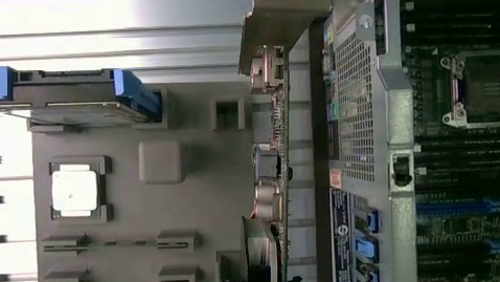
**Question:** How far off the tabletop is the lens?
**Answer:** 412 mm

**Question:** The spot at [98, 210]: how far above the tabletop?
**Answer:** 17 mm

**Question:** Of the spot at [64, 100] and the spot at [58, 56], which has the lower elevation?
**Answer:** The spot at [58, 56]

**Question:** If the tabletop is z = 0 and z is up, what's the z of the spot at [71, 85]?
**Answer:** 155 mm

